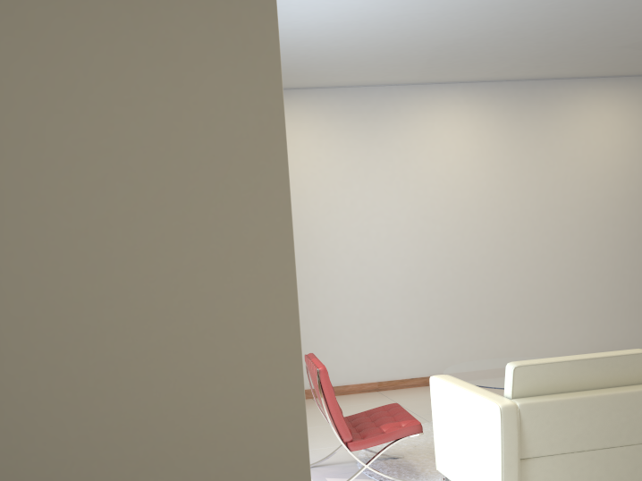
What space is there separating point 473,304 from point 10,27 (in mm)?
7068

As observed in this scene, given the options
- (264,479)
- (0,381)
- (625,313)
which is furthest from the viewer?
(625,313)

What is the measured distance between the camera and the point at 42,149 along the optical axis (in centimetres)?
204

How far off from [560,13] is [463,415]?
3.32 metres

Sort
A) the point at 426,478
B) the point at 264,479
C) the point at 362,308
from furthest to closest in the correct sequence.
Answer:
1. the point at 362,308
2. the point at 426,478
3. the point at 264,479

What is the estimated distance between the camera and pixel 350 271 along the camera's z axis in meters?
8.25

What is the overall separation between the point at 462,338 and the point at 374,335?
973mm

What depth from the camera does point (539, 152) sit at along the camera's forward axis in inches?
344

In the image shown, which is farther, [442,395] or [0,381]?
[442,395]

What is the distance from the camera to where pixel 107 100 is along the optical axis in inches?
82.0

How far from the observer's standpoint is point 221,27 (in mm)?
2153

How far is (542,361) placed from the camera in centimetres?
409

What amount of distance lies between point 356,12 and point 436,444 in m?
2.96

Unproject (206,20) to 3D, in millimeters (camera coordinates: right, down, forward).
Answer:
(-315, -604, 2144)

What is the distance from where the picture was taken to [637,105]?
29.6ft

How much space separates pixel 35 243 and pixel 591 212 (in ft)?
25.5

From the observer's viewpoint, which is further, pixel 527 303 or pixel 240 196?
pixel 527 303

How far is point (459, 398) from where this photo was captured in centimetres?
447

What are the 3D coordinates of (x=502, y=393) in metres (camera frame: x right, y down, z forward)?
(1.76, 1.48, 7.79)

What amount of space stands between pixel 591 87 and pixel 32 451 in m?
8.13

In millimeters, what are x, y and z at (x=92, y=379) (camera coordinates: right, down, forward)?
(-602, 367, 2065)

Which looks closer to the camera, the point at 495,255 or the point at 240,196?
the point at 240,196

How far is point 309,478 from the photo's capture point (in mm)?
2191
